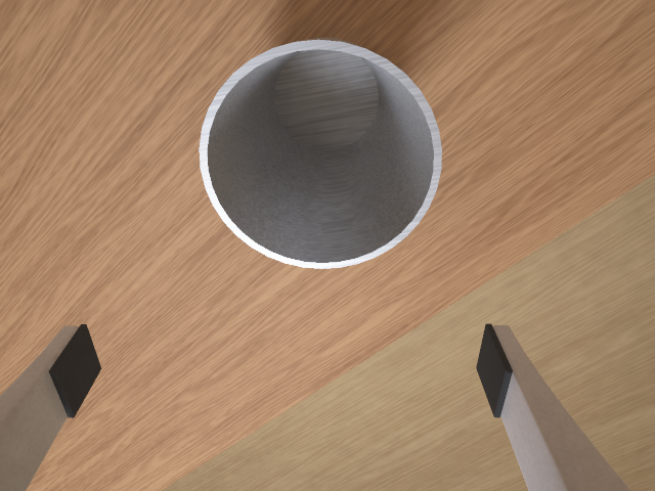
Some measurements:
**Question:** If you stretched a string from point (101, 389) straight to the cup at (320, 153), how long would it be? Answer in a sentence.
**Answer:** Going straight from point (101, 389) to the cup at (320, 153) covers 28.6 centimetres.

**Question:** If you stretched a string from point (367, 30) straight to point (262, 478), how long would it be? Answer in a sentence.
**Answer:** Going straight from point (367, 30) to point (262, 478) covers 178.9 centimetres.

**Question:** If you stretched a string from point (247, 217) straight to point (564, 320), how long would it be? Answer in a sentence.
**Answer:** Going straight from point (247, 217) to point (564, 320) covers 132.0 centimetres.

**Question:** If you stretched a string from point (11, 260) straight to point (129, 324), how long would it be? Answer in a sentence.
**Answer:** Going straight from point (11, 260) to point (129, 324) covers 9.1 centimetres.

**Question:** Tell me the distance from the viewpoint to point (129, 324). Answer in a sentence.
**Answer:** Seen from the camera, point (129, 324) lies at a depth of 36.1 centimetres.

